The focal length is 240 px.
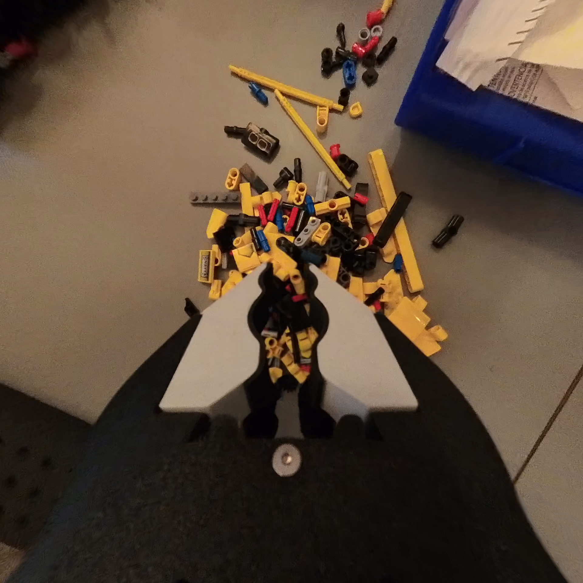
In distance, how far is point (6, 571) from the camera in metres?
0.202

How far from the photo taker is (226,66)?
178 mm

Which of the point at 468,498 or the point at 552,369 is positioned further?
the point at 552,369

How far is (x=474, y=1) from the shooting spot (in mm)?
112

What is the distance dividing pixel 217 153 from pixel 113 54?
0.108 meters

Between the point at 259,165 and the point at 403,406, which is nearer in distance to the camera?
the point at 403,406

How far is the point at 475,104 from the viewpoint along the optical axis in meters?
0.122

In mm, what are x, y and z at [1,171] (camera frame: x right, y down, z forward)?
(-232, -96, 196)

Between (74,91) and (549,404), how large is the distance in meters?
0.425

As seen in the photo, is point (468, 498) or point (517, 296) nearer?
point (468, 498)

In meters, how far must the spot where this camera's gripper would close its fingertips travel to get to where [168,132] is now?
0.143

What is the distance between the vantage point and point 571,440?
0.179 meters

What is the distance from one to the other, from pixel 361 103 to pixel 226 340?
0.619 feet

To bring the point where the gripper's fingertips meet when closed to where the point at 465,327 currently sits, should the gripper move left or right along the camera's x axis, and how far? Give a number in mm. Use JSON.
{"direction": "right", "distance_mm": 128}

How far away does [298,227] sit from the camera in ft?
0.553

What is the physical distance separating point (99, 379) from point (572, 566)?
0.395 m

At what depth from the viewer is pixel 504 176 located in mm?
170

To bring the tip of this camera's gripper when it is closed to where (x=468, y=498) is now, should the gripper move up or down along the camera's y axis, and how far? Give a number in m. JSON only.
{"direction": "down", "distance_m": 0.055}

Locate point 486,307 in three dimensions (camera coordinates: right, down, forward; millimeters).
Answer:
(141, 12, 177)

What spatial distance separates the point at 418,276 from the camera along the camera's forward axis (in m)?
0.171

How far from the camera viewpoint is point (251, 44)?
17.6 cm

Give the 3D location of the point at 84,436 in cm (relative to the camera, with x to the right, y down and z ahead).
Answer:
(-16.7, 11.7, 19.7)

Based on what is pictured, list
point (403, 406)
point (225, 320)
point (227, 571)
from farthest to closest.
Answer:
point (225, 320) > point (403, 406) > point (227, 571)

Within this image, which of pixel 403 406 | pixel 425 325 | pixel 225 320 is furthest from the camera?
pixel 425 325

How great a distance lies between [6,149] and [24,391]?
199 mm

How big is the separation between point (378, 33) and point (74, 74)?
22.6 centimetres

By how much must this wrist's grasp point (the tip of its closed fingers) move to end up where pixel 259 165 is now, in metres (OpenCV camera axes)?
(-0.023, -0.078, 0.029)
